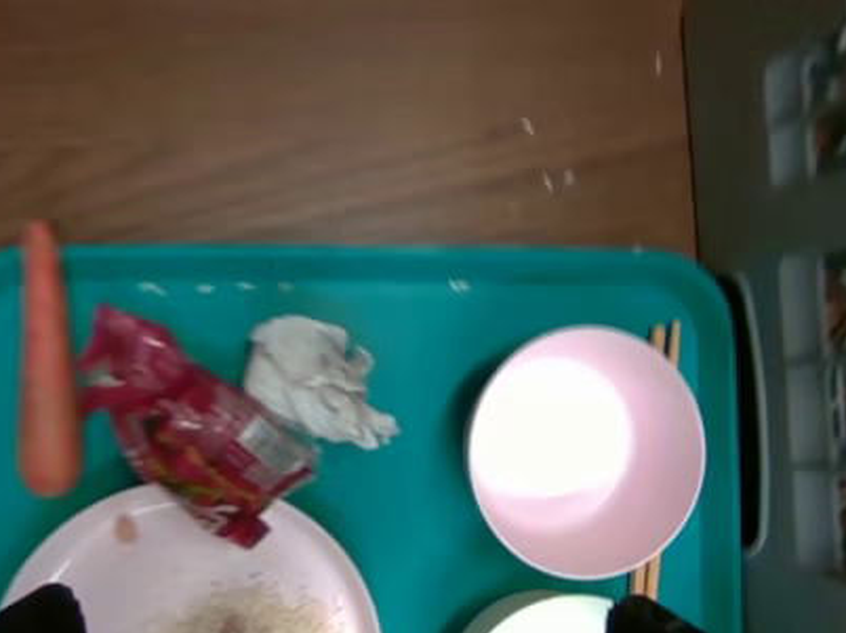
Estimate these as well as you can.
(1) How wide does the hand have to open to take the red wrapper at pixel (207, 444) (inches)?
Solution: 2.3 inches
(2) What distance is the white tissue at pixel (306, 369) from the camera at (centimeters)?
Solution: 31.7 centimeters
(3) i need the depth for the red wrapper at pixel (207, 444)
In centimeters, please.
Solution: 32.6 centimeters
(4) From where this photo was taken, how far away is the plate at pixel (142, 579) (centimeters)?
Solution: 33.9 centimeters
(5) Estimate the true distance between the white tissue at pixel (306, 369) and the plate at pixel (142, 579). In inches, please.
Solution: 5.3 inches
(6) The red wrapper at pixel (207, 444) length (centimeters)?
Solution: 11.3 centimeters
